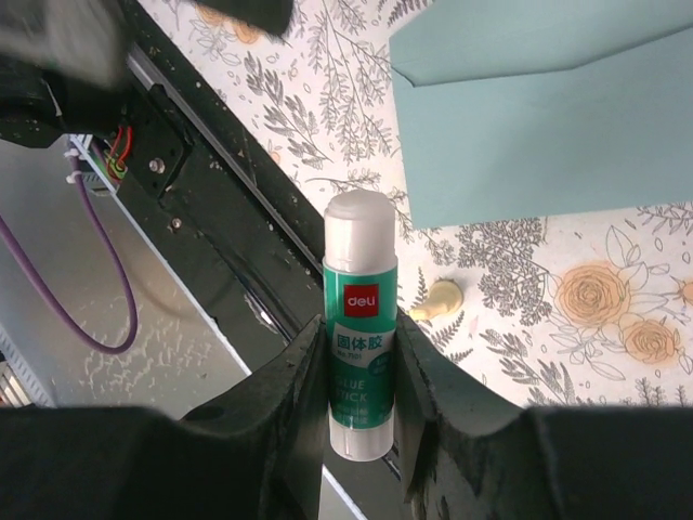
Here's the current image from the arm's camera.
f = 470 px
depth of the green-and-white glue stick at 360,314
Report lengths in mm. 118 mm.
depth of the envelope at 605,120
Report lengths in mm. 260 mm.
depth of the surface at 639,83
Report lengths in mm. 248 mm.
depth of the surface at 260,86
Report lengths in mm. 372 mm.
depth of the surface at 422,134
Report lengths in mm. 313 mm.
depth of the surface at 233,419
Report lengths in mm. 70 mm.
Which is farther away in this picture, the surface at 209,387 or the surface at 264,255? The surface at 209,387.
